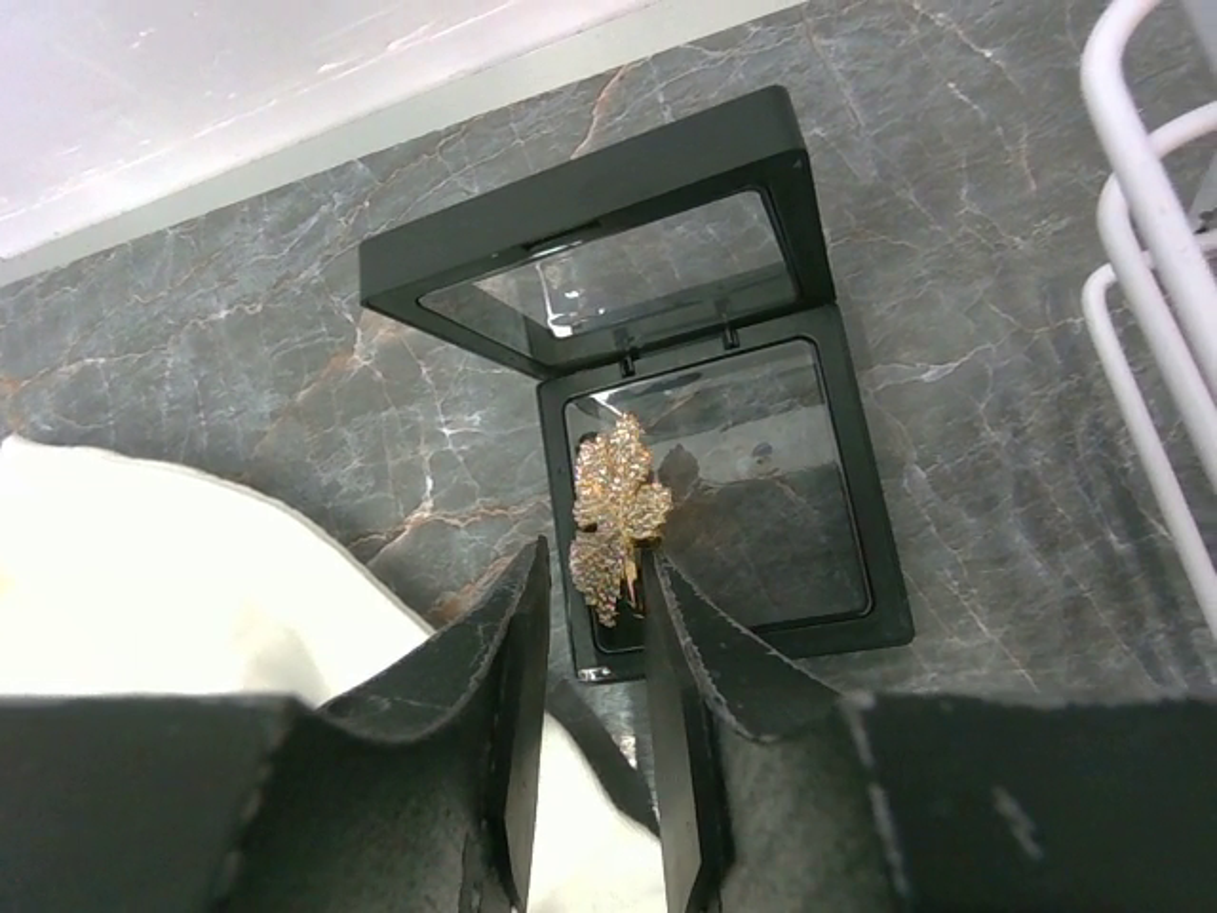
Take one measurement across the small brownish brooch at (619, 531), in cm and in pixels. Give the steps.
Physical size ≈ 4.5 cm
Opposite edges: (613, 625), (627, 416)
Size in the image = √((627 - 613)² + (625 - 416)²) = 209 px
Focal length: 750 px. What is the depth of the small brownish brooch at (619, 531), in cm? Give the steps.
Depth = focal length · physical size / size in the image = 750 · 4.5 / 209 = 16.1 cm
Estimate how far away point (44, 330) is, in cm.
26.3
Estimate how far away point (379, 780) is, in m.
0.046
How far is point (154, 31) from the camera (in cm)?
20.7
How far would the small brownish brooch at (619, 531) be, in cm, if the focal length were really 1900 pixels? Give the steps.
Depth = focal length · physical size / size in the image = 1900 · 4.5 / 209 = 40.9 cm
